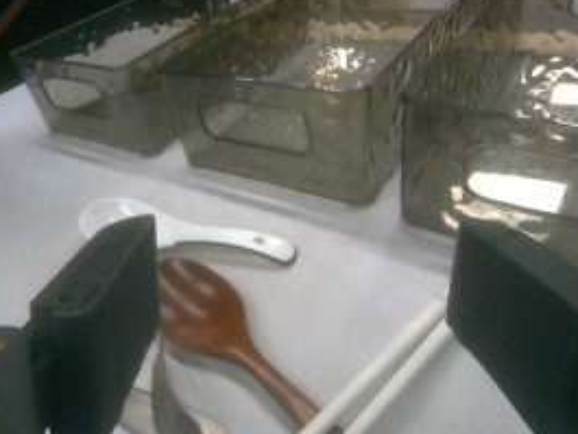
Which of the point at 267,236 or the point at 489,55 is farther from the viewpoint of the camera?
the point at 489,55

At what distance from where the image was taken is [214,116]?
309mm

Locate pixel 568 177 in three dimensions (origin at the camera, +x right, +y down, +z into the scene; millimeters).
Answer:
(134, -19, 235)

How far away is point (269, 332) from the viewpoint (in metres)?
0.230

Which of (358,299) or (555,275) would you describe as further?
(358,299)

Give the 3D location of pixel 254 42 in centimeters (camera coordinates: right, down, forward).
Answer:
(-3.0, -14.8, 40.0)

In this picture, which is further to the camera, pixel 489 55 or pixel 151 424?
pixel 489 55

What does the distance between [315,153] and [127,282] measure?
212mm

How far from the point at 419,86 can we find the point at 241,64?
0.650ft

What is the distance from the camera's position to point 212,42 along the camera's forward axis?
1.159ft

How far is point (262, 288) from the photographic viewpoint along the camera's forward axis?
0.827 feet

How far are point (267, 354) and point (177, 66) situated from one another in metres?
0.213

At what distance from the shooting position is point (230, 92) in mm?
284

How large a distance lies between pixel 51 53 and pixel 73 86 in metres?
0.093

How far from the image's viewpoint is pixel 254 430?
193 millimetres

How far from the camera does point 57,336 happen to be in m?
0.063

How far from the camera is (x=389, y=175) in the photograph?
11.98 inches
